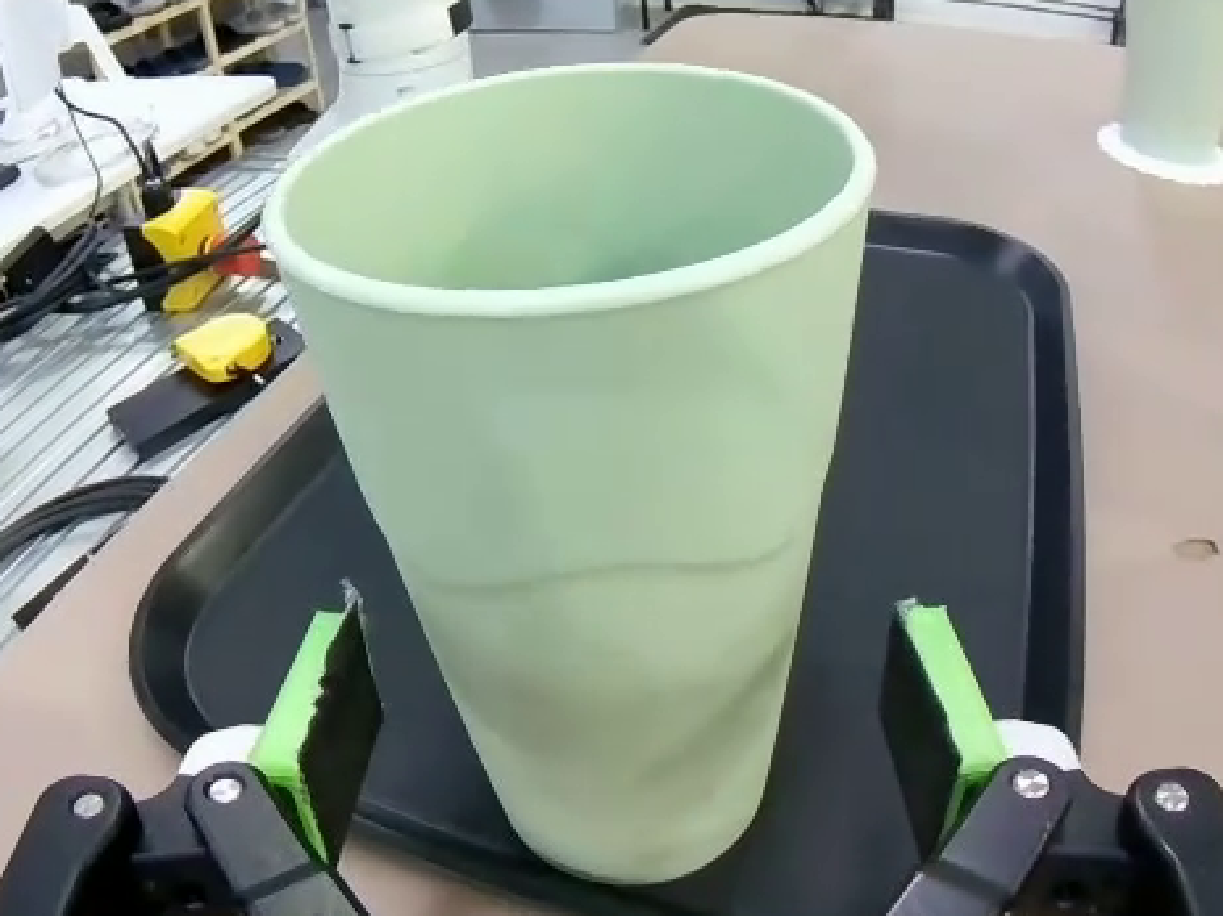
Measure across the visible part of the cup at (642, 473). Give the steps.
Actual span ≈ 7.0 cm
Opposite edges: (340, 427), (818, 500)
Span in the image = √((818 - 340)² + (500 - 427)²) = 484 px
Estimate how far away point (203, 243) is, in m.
0.73
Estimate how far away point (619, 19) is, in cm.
390.8
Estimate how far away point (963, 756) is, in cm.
9.7
